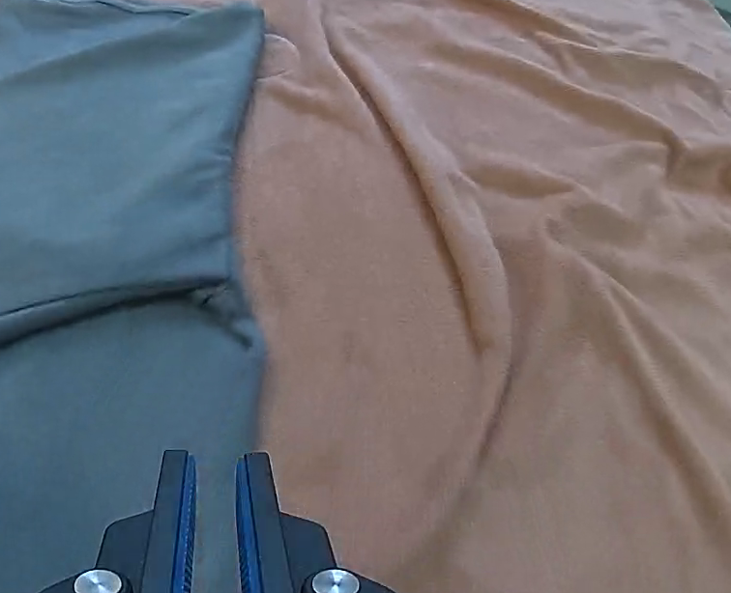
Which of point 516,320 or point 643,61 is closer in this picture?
point 516,320

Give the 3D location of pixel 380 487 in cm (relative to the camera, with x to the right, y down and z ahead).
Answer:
(0.7, 6.2, 19.4)

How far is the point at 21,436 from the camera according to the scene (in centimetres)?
18.0

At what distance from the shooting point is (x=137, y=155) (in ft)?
0.872

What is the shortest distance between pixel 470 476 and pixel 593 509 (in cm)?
4.9

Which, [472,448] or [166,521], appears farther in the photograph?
[472,448]

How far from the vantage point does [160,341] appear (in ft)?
0.685

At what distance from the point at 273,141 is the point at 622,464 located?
0.209m

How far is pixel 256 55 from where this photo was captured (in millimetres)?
322

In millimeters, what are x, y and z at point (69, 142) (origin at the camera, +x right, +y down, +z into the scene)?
(-144, -79, 270)

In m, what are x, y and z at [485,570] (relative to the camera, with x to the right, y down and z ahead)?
(0.043, 0.087, 0.183)

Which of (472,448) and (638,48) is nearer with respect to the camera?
(472,448)

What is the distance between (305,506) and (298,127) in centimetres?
18.3

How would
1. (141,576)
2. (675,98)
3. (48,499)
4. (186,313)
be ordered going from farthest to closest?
(675,98) > (186,313) > (48,499) > (141,576)

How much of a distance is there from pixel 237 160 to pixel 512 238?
0.129 m

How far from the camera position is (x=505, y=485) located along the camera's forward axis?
0.656 ft

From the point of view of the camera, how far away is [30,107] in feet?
0.933

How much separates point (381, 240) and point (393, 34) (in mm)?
168

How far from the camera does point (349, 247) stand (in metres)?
0.249

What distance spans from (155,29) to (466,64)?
0.615 ft

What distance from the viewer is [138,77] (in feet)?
0.994

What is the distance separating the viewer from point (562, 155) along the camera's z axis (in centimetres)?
30.0

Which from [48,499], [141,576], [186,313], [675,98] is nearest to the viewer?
[141,576]
